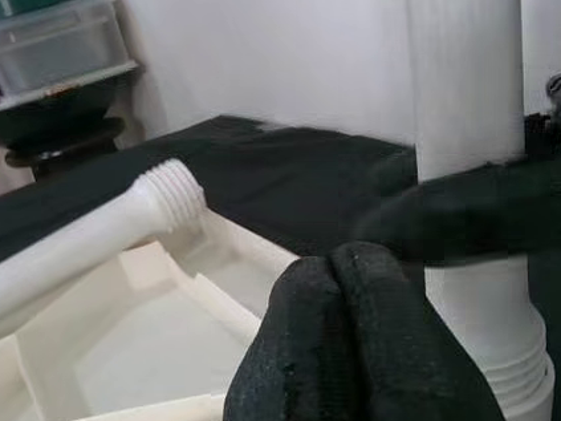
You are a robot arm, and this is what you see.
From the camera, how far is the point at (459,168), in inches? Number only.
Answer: 6
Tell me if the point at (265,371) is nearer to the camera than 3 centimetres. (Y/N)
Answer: N.
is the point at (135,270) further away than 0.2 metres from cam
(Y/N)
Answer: Y.
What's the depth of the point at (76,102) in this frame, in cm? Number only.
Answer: 98
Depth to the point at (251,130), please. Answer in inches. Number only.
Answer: 30
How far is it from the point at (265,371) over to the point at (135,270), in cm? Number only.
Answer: 34
